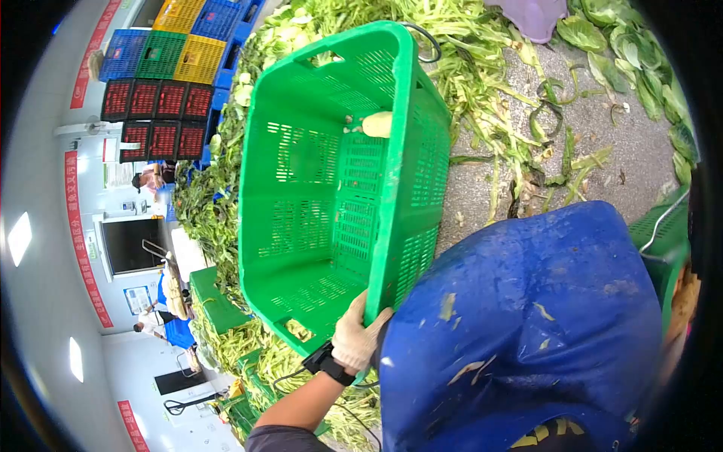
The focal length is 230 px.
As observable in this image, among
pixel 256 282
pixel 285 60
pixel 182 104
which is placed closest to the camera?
pixel 285 60

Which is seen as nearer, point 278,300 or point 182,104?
point 278,300

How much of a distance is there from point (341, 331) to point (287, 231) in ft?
1.53

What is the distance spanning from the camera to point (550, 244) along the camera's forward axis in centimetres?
28.2

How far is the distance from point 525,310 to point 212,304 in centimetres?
165.3

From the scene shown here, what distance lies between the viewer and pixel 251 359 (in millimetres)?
871

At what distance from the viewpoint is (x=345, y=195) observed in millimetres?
818

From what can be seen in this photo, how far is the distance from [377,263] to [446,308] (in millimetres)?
115

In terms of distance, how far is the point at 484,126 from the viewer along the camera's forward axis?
504 millimetres

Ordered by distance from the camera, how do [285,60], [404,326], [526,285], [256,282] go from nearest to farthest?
[404,326]
[526,285]
[285,60]
[256,282]

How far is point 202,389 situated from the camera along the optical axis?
4.05 meters

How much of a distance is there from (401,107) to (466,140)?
1.232 ft

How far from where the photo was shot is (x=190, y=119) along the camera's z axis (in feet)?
4.61

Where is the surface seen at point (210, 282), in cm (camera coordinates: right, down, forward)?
(-104.6, 44.5, 140.8)

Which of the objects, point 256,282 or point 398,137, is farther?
point 256,282

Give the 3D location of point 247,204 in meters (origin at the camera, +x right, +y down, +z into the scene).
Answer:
(-0.298, -0.048, 0.600)

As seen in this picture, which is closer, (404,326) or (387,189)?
(404,326)

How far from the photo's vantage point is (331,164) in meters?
0.81

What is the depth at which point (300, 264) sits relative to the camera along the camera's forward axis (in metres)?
0.79

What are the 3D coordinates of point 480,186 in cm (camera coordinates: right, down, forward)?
(33.3, -9.1, 54.0)

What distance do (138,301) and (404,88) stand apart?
7929mm

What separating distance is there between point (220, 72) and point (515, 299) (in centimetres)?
224.4

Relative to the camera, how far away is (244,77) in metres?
1.04
